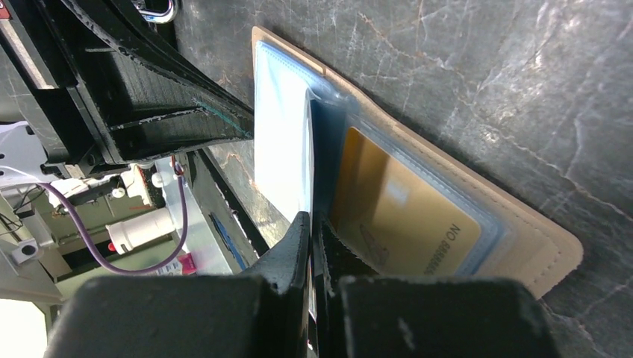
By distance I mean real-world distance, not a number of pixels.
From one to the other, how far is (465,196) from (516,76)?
0.034m

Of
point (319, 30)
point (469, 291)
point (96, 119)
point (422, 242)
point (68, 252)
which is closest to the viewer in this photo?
point (469, 291)

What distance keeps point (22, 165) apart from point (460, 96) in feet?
1.517

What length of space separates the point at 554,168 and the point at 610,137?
1.2cm

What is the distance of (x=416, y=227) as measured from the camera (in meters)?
0.109

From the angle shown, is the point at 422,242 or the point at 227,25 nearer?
the point at 422,242

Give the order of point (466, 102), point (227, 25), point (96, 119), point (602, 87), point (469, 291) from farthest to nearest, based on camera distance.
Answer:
point (227, 25) > point (96, 119) > point (466, 102) > point (602, 87) > point (469, 291)

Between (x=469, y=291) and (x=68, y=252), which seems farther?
(x=68, y=252)

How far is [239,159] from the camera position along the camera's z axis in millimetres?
263

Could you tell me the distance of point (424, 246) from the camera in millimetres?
108

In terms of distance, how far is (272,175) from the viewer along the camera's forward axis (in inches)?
7.57

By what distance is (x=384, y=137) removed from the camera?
11.1 cm

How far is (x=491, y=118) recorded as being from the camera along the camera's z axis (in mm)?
81

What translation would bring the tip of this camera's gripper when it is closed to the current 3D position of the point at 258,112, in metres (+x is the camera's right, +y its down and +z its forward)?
(-0.030, -0.055, 0.031)

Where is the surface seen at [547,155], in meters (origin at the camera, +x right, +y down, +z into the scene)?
(0.053, -0.006, 0.073)

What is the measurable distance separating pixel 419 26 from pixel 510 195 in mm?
53

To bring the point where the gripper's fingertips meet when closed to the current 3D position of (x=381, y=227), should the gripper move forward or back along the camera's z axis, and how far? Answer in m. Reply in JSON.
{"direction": "back", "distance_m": 0.025}

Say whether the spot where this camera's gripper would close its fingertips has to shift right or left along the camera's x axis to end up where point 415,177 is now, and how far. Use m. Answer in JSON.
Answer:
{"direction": "right", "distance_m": 0.034}

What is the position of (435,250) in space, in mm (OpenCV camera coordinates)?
(39, 23, 104)

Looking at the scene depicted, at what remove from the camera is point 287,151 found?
0.558 ft

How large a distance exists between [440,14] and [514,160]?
0.043 m

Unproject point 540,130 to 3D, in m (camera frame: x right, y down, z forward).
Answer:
(0.051, -0.011, 0.073)

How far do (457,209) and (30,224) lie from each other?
0.981 meters

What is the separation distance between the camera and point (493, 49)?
76 mm

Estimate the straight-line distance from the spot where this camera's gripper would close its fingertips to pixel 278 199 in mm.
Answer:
53

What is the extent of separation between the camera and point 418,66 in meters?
0.095
